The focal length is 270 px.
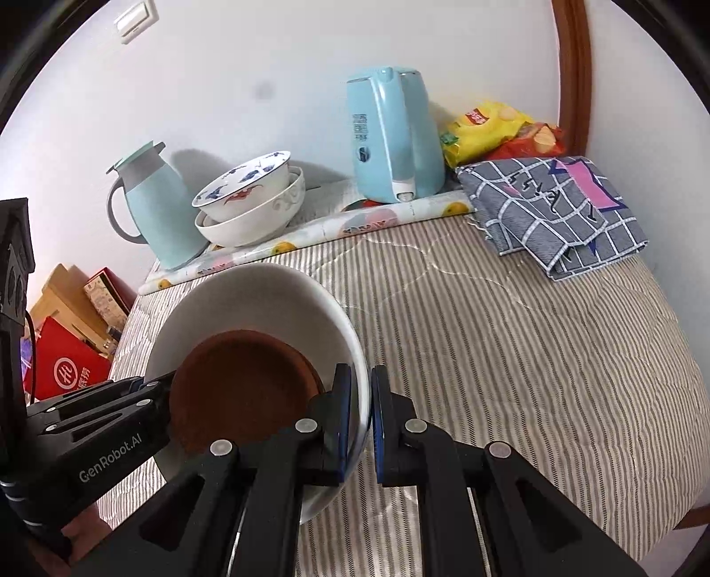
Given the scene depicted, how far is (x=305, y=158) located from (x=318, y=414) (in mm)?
499

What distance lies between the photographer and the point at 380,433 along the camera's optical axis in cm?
7.8

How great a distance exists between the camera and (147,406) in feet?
0.264

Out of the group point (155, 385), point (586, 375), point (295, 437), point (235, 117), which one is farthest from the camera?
point (235, 117)

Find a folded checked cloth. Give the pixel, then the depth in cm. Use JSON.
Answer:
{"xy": [555, 209], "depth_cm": 27.9}

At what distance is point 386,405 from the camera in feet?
0.287

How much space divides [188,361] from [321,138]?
0.466 meters

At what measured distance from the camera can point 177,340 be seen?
0.416ft

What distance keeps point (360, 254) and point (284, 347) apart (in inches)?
9.83

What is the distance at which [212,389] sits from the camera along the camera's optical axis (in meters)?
0.109

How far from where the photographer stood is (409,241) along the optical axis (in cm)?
34.7

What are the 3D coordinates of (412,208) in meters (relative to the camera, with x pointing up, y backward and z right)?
(0.125, -0.347, 0.070)

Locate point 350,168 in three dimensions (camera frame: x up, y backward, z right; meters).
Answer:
(0.260, -0.487, -0.019)

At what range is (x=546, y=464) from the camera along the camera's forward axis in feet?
0.514

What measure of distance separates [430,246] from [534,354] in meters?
0.185

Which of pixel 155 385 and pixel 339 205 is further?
pixel 339 205

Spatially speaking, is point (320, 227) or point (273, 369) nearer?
point (273, 369)

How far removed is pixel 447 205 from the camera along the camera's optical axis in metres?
0.343
